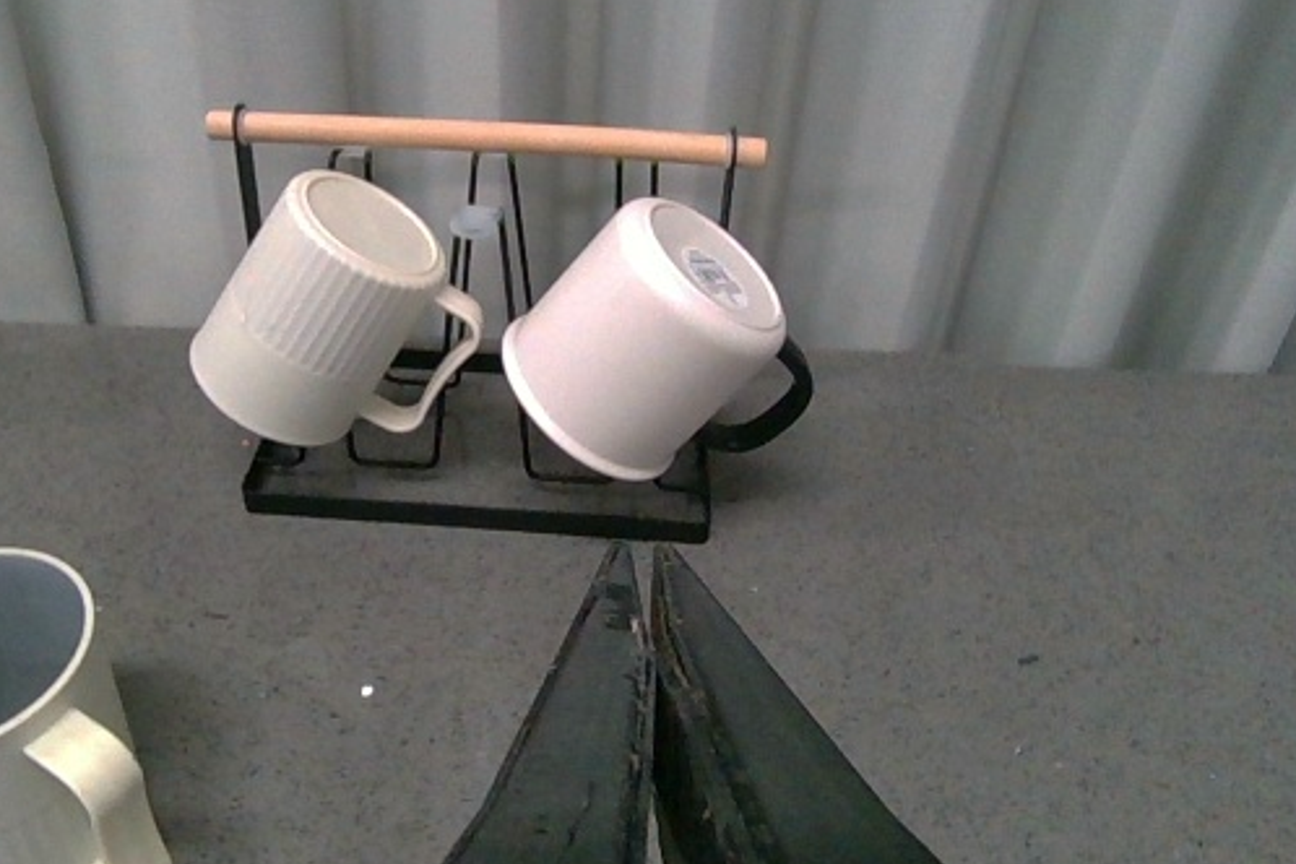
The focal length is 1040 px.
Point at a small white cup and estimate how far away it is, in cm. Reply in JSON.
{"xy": [659, 324], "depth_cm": 40.0}
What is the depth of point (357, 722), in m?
0.407
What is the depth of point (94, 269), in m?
0.651
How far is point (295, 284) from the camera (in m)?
0.419
